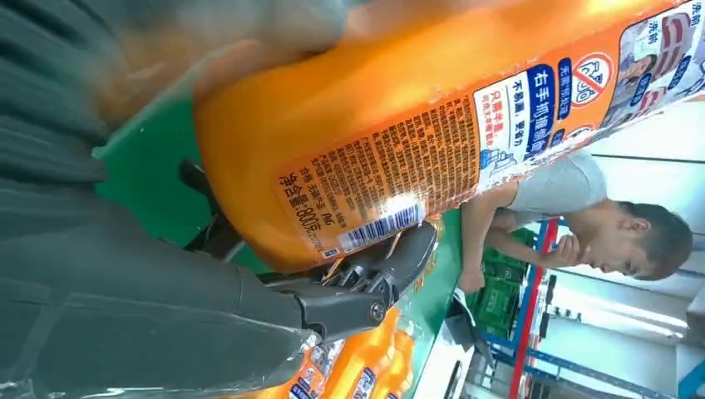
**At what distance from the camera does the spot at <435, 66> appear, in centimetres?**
13.3

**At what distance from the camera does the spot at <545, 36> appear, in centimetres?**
13.5

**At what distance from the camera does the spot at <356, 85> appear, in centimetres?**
13.1

